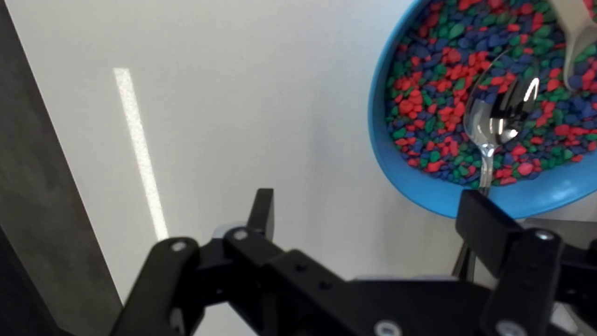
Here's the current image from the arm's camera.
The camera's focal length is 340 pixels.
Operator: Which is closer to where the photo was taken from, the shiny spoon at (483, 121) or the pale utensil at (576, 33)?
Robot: the pale utensil
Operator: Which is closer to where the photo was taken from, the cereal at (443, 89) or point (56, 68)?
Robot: the cereal at (443, 89)
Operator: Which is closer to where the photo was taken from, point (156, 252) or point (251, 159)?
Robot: point (156, 252)
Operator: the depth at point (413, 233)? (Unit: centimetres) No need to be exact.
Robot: around 34 centimeters
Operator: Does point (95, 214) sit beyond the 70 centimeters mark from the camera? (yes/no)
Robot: no
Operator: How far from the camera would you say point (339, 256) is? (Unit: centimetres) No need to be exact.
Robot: around 36 centimeters
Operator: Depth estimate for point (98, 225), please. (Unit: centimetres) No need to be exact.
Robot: around 35 centimeters
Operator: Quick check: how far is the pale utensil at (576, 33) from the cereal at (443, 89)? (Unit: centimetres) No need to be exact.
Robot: around 7 centimeters
